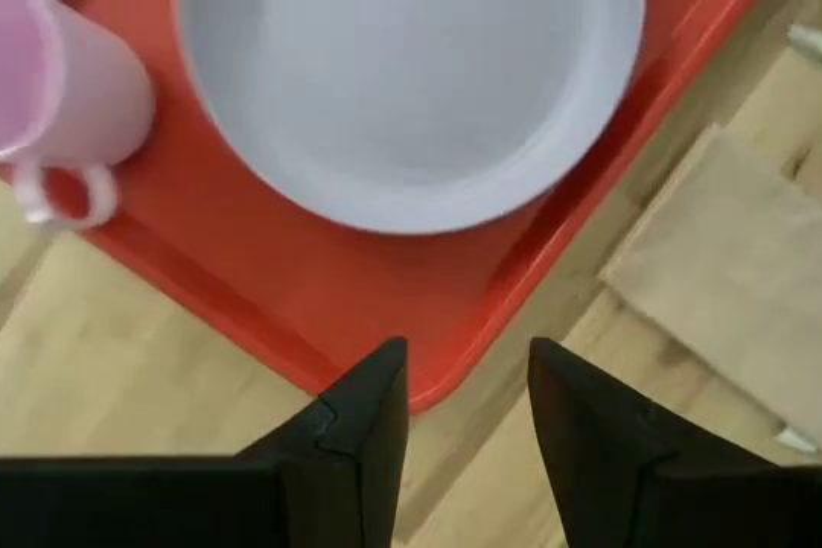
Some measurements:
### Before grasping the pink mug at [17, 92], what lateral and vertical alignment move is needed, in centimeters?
21.4 to the left, 6.0 up

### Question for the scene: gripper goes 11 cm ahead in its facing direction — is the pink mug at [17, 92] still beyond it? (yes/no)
yes

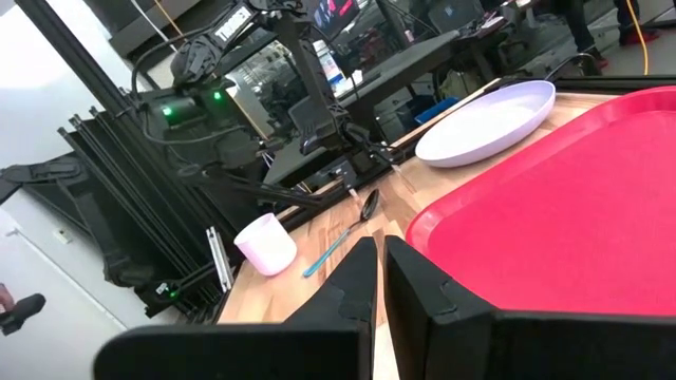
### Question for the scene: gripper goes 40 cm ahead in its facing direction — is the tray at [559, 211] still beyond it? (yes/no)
no

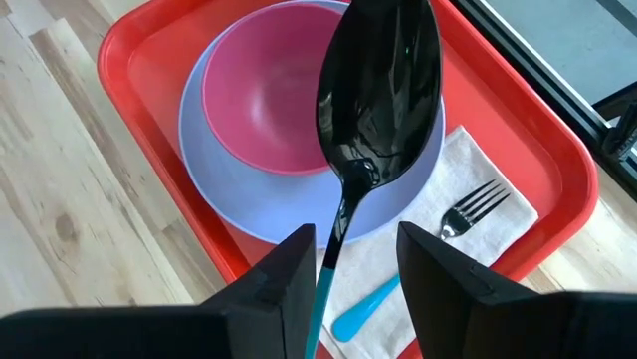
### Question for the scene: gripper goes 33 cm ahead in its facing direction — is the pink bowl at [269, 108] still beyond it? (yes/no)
no

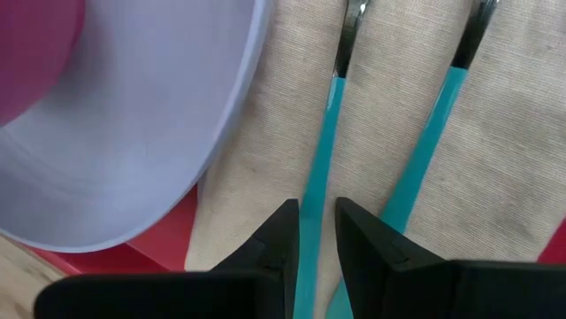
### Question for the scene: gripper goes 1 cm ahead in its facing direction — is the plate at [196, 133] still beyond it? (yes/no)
yes

